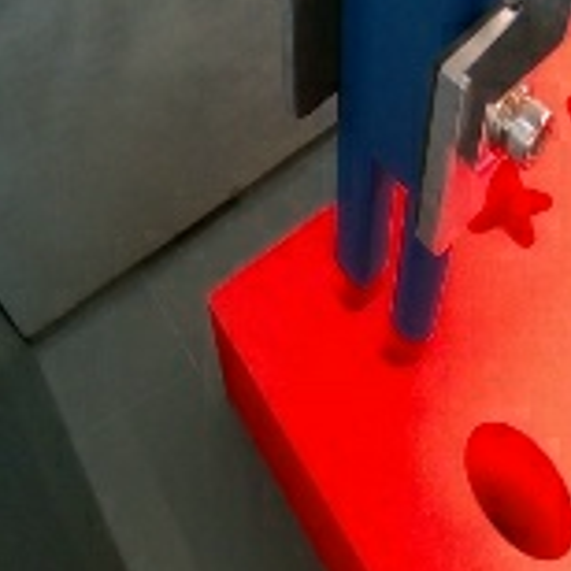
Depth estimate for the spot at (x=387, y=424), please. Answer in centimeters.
Around 18.7 centimeters.
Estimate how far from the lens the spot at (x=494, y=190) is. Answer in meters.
Around 0.238 meters.
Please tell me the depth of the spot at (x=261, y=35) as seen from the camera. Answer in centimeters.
Around 30.6 centimeters.
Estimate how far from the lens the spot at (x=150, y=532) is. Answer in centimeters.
Around 22.8 centimeters.
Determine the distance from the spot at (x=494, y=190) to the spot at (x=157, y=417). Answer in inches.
Around 6.3 inches.
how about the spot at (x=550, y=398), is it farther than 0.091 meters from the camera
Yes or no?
Yes.
